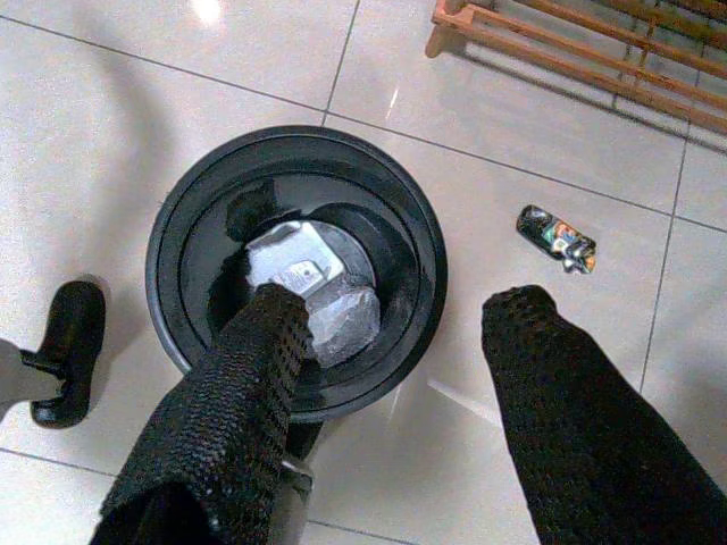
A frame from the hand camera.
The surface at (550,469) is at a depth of 6.9 cm.
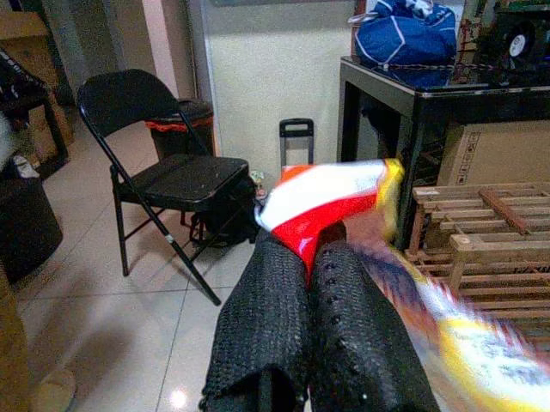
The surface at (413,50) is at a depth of 100.5 cm.
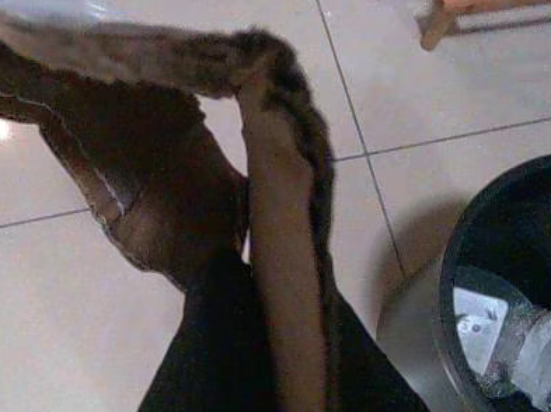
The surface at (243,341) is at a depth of 6.7 cm.
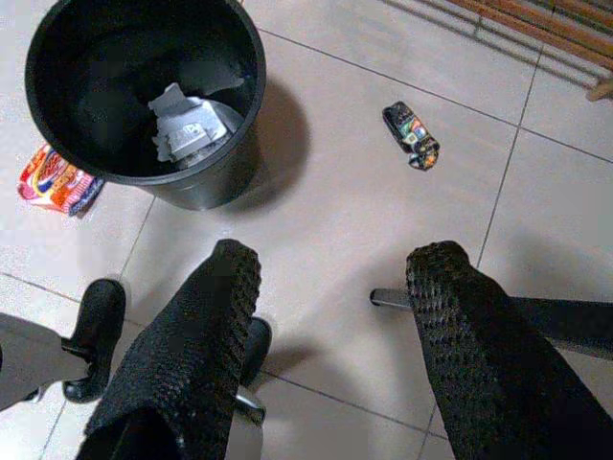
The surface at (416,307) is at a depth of 9.8 cm.
